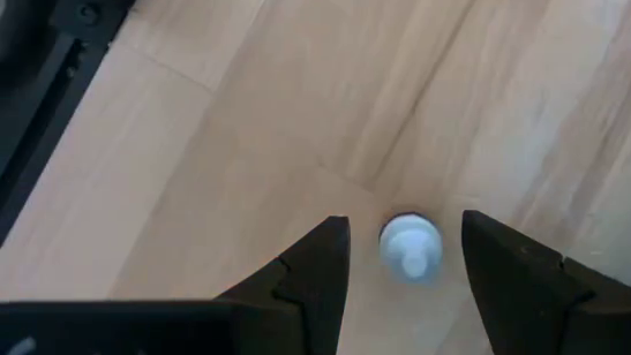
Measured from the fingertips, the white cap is 1.2 cm away.
